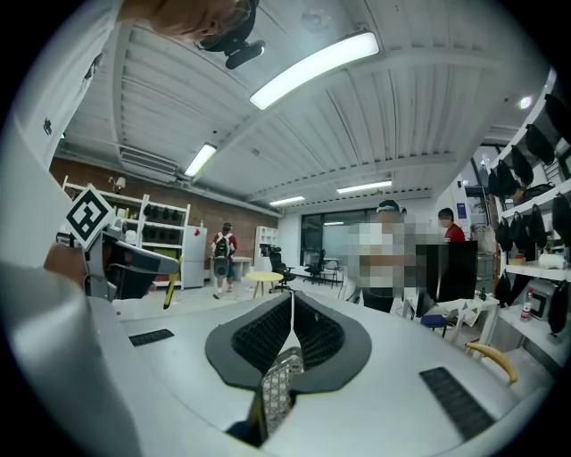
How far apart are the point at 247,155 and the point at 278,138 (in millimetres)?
796

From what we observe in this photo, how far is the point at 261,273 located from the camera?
7.287 ft

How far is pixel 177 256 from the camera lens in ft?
8.820

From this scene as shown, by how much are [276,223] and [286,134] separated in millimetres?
4382

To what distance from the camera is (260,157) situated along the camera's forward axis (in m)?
2.513

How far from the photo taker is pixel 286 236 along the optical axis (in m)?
5.586

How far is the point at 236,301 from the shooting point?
245.8cm

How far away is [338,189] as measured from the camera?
295.1 cm

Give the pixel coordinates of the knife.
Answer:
(169,290)

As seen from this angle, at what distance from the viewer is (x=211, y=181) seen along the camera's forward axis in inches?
135.15

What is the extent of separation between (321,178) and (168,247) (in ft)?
12.957

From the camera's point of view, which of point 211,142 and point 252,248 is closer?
point 211,142

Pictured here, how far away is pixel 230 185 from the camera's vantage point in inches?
147.65

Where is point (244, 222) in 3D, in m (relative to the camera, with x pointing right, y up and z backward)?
(-1.689, 0.190, -4.747)

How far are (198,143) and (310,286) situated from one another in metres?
4.501

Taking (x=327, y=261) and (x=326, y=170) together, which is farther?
(x=327, y=261)

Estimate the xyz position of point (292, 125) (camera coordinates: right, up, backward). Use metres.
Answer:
(0.027, 1.520, -1.712)

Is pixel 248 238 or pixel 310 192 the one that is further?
pixel 248 238
